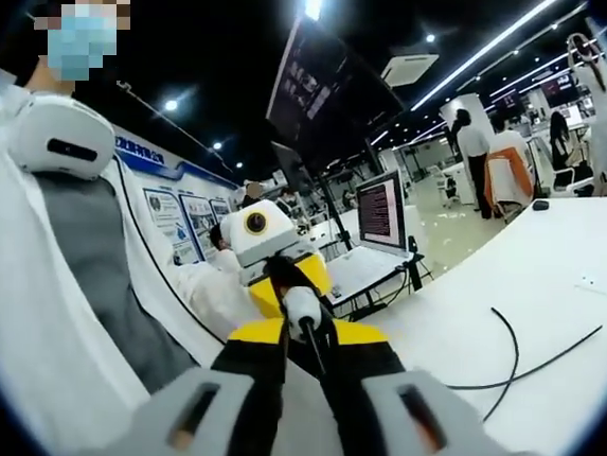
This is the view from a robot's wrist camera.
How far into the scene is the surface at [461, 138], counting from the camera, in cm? Depth: 220.4cm.
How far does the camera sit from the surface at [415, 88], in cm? 363.3cm from the camera.
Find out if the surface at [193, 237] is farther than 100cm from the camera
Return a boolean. True
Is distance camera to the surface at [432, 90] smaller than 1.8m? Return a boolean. False
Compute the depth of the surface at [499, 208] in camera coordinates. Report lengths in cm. Close to 185.0cm.
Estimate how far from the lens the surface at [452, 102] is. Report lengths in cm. 436.2cm.
